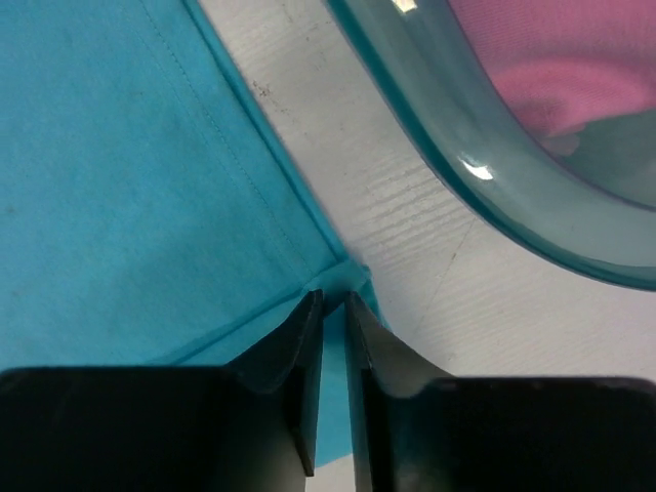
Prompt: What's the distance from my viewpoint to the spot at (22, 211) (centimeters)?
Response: I'd say 14.6cm.

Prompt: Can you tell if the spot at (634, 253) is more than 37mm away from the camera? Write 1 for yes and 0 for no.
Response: 1

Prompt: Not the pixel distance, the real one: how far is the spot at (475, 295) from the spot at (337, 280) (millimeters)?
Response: That's roughly 59mm.

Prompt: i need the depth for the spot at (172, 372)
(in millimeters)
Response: That's 34mm.

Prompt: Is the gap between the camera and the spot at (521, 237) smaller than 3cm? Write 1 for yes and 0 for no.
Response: 0

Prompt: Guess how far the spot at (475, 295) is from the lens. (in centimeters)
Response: The camera is 17.0cm from the spot at (475, 295).

